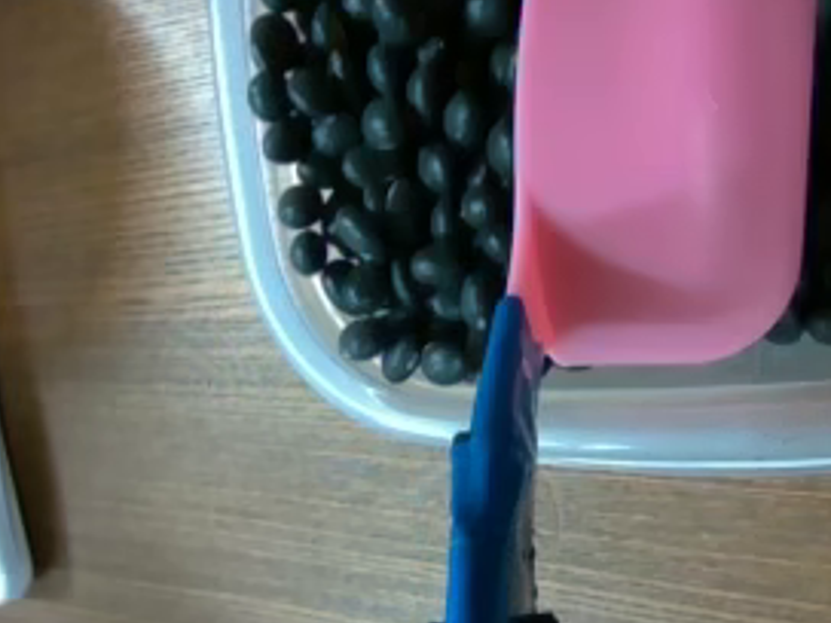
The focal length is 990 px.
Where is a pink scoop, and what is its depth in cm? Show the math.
Position in the image: (667, 1)
Edges: (517, 111), (807, 125)
Size in pixels = sqrt((807 - 517)^2 + (125 - 111)^2) = 290 px
Real size ≈ 3.8 cm
Distance from the camera = focal length * real size / size in pixels = 990 * 3.8 / 290 = 13.0 cm
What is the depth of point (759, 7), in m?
0.13
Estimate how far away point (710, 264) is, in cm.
12.8
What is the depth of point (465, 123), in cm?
15.9
